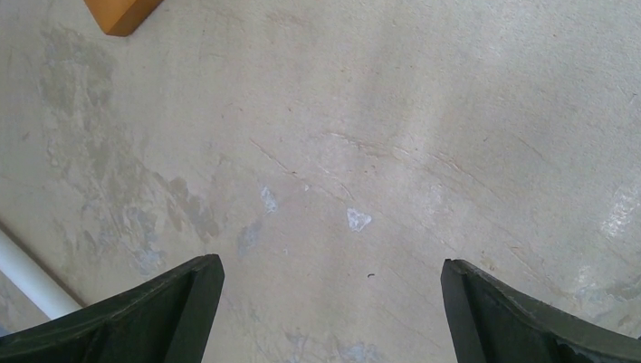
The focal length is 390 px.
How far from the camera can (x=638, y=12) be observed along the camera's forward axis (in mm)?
172

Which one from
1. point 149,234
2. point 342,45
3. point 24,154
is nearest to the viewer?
point 342,45

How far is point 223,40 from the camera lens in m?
0.271

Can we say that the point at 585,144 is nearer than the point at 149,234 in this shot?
Yes

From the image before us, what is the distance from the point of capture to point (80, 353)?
7.3 cm

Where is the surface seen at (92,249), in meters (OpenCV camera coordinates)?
(-0.221, 0.067, 0.392)

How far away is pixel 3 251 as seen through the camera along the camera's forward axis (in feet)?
1.369

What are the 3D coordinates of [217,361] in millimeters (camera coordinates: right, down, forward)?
(-94, 167, 359)

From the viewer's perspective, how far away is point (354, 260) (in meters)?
0.271

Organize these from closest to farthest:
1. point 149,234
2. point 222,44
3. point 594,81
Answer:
point 594,81
point 222,44
point 149,234

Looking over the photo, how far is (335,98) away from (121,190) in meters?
0.219

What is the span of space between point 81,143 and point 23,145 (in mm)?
81

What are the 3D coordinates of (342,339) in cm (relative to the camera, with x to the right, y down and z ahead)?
(1.7, 12.2, 29.3)

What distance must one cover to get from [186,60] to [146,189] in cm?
11.9

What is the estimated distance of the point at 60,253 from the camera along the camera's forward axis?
41.7 centimetres

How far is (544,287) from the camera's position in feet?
0.720

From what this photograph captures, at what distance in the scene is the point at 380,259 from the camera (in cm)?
26.2

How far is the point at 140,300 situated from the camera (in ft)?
0.322

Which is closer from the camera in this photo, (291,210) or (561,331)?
(561,331)

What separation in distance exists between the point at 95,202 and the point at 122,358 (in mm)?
330

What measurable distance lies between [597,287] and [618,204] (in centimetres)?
5.1

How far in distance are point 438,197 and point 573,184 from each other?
74mm

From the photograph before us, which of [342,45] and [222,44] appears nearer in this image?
[342,45]
